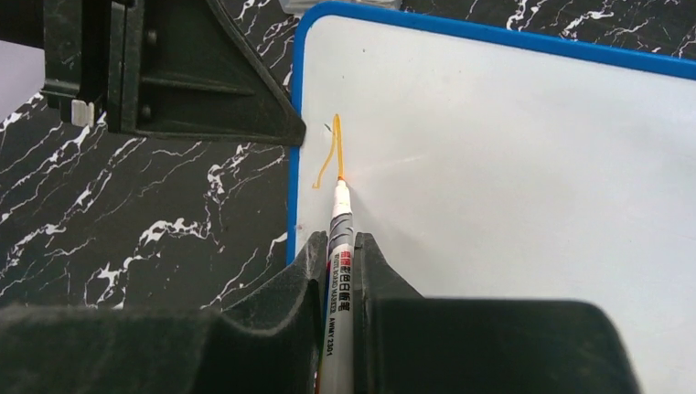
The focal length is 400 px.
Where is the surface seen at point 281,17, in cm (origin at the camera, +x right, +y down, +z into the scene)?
(-7.2, -19.5, 43.2)

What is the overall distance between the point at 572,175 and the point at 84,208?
0.402m

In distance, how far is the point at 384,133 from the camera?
0.601 ft

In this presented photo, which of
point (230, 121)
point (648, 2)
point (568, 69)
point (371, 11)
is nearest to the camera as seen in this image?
point (568, 69)

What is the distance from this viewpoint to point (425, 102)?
169 mm

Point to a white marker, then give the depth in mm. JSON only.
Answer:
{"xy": [338, 215], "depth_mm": 168}

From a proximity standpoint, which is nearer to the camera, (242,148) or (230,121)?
(230,121)

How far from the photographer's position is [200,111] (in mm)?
177

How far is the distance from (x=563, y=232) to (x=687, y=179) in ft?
0.152

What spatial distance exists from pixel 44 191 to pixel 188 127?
31.1 cm

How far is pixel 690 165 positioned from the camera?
0.443ft

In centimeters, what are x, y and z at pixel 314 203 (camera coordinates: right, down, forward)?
(-1.8, 0.3, 21.2)

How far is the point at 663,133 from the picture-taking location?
13.4cm

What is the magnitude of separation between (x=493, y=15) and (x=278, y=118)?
0.300 m

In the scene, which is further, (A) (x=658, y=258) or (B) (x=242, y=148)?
(B) (x=242, y=148)

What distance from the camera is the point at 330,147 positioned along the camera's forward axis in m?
0.198

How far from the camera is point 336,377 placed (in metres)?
0.082

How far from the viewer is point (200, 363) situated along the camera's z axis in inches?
1.22
